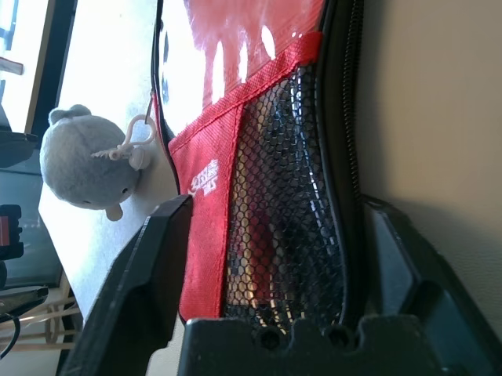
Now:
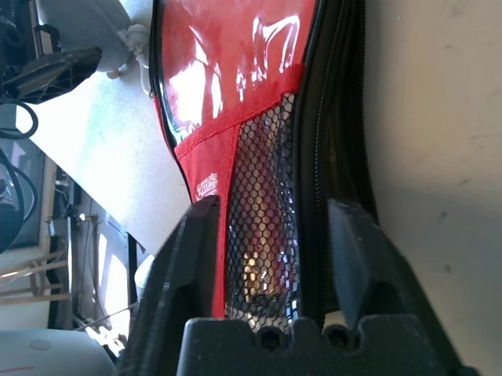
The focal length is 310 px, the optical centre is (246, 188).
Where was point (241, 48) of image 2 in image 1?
hidden
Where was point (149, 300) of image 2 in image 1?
on the gripper
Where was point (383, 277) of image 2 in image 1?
on the gripper
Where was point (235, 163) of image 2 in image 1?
moved
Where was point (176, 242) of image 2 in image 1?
on the gripper
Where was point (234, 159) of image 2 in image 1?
moved
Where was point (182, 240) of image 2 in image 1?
on the gripper
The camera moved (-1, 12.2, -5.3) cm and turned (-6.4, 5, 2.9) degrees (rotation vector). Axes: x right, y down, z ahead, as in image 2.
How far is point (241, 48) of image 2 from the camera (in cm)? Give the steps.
Match in image 1: hidden, so can't triangulate
Estimated depth ~ 17.2 cm
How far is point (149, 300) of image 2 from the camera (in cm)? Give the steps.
Match in image 1: it moves with the camera, so can't triangulate
Estimated depth ~ 6.9 cm
